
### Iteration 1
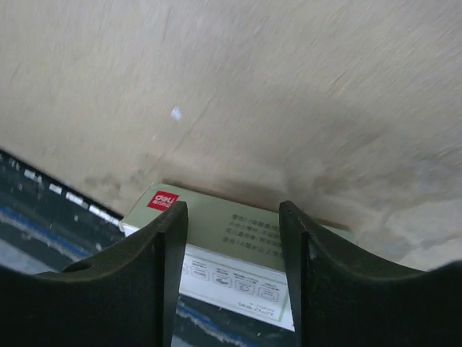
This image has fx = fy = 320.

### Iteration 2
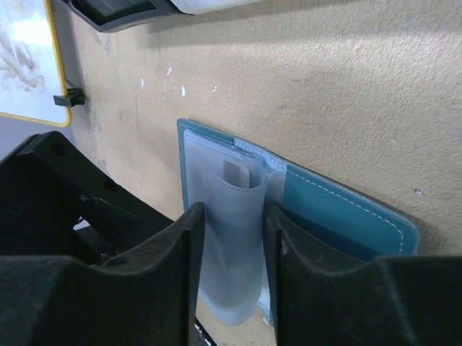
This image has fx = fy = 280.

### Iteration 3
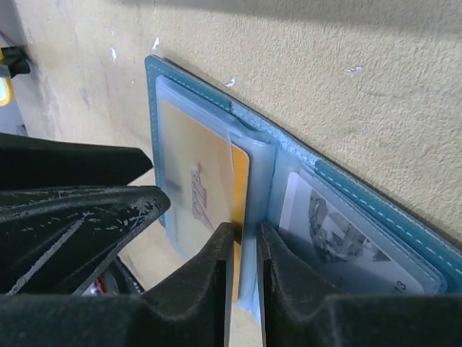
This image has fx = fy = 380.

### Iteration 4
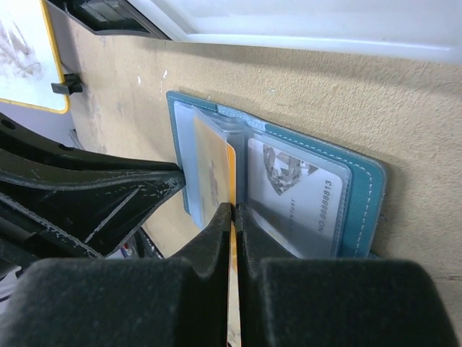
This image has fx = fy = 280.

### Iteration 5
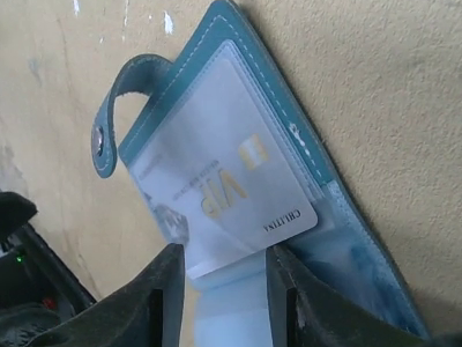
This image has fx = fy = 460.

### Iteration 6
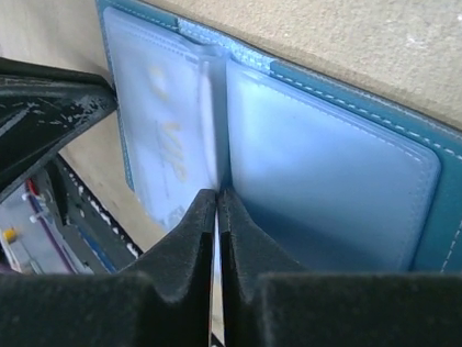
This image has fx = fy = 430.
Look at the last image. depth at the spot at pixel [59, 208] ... 38.2 cm
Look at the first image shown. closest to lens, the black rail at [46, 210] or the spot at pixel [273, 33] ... the spot at pixel [273, 33]
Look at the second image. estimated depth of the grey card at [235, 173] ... 15.1 cm
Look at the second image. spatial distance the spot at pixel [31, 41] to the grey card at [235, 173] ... 39.9 cm
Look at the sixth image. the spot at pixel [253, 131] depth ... 12.4 cm
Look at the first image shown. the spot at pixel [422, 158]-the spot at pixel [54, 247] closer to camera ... the spot at pixel [422, 158]
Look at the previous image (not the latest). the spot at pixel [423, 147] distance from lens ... 10.1 cm
